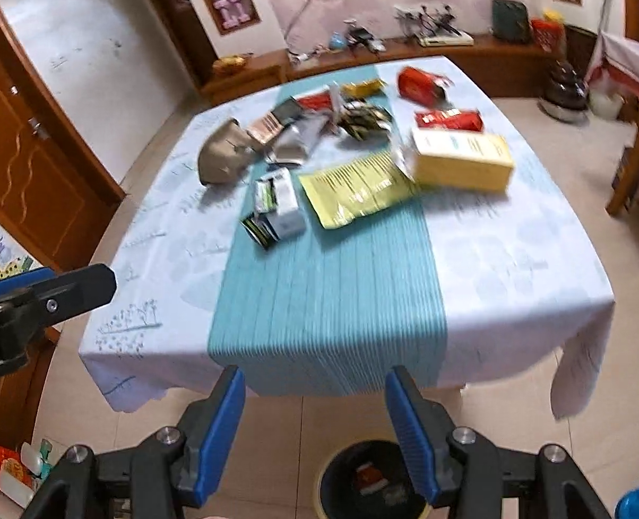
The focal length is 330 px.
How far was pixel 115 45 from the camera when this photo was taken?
1.96 meters

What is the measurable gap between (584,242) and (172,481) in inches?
14.63

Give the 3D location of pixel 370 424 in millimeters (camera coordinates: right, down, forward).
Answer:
(139, 436, 779)

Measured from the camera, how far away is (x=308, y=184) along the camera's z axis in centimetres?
38.7

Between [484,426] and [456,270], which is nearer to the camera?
[456,270]

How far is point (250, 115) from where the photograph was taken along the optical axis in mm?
625

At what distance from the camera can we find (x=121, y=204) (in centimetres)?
208.1

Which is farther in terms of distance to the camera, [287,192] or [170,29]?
[170,29]

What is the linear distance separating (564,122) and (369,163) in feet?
6.03

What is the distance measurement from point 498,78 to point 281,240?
6.381 feet

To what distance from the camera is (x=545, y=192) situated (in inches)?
11.92

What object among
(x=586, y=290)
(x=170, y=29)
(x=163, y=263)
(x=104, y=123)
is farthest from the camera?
(x=170, y=29)

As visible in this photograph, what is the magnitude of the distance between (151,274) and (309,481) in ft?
2.25

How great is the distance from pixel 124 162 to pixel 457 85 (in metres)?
2.54

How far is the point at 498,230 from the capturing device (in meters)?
0.29

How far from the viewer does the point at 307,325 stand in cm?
28.4

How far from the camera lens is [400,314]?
0.27 metres

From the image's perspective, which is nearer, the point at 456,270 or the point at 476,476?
the point at 476,476

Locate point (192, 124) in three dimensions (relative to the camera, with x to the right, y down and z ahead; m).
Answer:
(-0.311, -0.341, 0.714)

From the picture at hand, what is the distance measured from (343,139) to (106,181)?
2.23 meters

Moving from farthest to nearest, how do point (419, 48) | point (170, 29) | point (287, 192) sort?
point (170, 29)
point (419, 48)
point (287, 192)

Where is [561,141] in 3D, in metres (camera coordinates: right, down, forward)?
(1.266, -0.654, 1.280)

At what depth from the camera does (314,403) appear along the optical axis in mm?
854
